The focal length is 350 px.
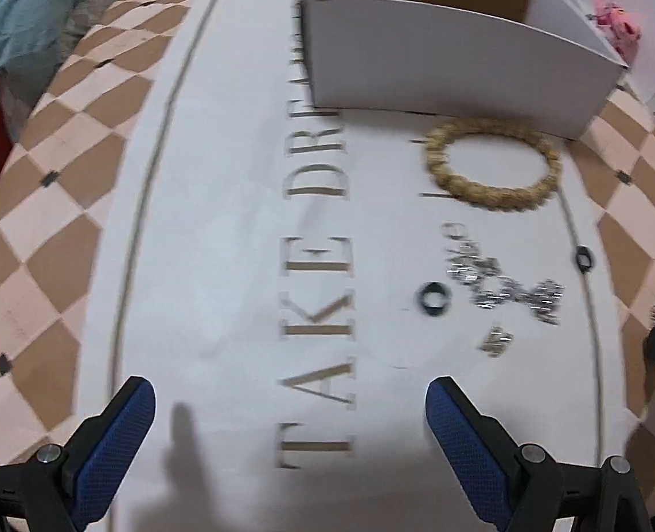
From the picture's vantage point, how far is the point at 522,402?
126mm

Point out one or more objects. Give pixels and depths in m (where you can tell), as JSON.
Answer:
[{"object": "table", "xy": [57, 211], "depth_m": 0.158}, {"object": "small charm", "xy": [495, 343], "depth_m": 0.135}, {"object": "wooden bead bracelet", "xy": [492, 171]}, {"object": "open white cardboard box", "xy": [447, 57], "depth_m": 0.143}, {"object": "silver pendant chain", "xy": [504, 286]}]

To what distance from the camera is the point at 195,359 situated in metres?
0.131

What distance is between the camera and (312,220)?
6.11 inches

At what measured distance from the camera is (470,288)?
0.144m

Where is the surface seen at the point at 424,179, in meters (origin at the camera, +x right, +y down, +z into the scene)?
(0.048, -0.042, 0.165)

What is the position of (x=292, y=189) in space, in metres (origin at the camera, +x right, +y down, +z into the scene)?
(-0.016, -0.036, 0.161)

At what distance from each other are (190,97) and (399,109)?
0.414ft

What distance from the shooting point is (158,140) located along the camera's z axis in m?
0.175

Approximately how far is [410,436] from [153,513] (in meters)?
0.110

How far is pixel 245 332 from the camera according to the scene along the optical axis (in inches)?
5.36

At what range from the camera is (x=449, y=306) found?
0.141 meters

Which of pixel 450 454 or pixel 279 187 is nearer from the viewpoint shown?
pixel 450 454

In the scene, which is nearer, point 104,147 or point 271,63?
point 104,147

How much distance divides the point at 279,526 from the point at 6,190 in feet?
0.883

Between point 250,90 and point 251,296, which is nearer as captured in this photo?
point 251,296

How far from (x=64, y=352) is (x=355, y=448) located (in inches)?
5.46

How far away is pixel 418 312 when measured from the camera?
0.140 m
